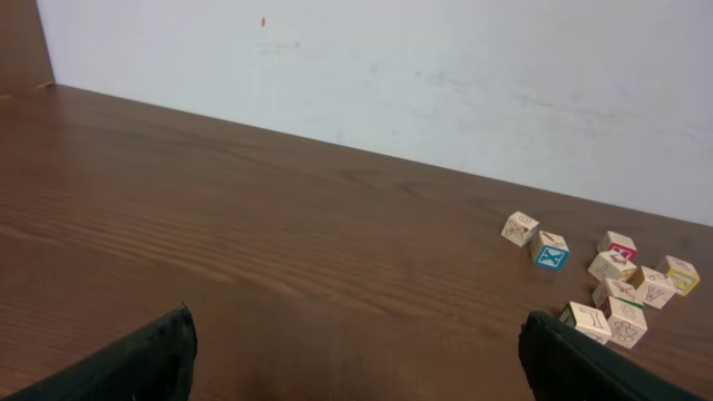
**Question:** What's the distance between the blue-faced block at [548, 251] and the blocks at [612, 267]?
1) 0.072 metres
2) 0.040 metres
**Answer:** 1

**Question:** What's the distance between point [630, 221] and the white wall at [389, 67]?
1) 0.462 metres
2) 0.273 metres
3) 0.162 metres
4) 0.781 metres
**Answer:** 1

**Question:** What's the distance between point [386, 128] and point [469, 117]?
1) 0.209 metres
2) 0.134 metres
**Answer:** 2

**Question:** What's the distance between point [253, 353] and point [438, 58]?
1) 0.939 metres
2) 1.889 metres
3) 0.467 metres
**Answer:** 3

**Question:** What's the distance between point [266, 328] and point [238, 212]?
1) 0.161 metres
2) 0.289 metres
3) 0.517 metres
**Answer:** 1

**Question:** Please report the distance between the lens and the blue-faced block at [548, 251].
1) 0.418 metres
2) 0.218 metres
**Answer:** 1

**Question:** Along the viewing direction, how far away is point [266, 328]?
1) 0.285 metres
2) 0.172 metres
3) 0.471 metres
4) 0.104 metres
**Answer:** 1

